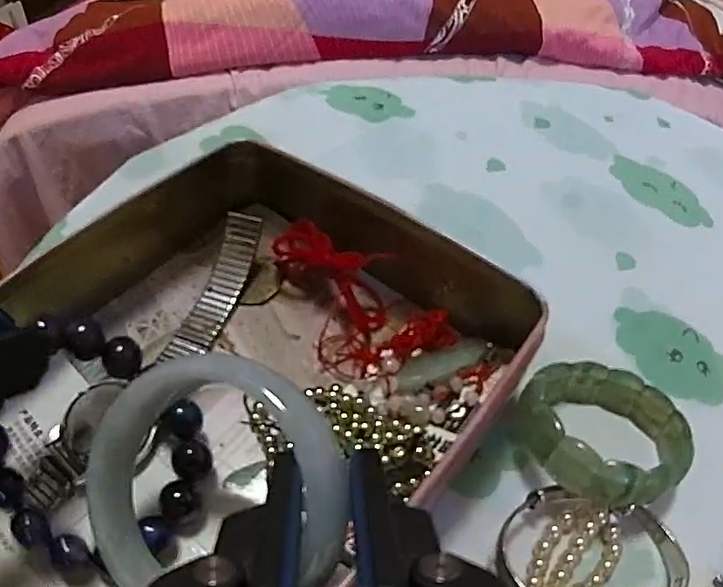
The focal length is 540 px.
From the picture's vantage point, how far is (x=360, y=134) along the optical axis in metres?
0.30

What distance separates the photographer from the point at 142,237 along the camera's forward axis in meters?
0.20

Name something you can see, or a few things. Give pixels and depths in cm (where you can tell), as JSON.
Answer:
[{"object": "open tin", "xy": [518, 308], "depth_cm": 17.6}, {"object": "pale jade bangle", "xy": [192, 379]}]

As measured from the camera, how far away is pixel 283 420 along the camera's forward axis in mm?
118

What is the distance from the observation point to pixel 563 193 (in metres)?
0.28

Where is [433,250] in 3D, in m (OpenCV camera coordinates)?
(0.026, -0.015, 0.187)

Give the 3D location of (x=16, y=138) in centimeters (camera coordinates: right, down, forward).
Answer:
(-50.6, -24.3, 65.2)

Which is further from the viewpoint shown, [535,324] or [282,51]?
[282,51]

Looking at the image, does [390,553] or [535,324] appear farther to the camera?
[535,324]

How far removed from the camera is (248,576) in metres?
0.07

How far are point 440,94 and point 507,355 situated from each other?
213mm

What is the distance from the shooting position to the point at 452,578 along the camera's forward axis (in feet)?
0.24

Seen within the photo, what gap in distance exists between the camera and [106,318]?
0.661ft

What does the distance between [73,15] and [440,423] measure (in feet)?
2.93

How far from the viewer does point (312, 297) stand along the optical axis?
217mm

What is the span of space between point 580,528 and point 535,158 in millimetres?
214

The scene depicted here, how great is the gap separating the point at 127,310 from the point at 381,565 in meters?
0.17

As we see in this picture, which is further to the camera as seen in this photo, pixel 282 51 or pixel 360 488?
pixel 282 51
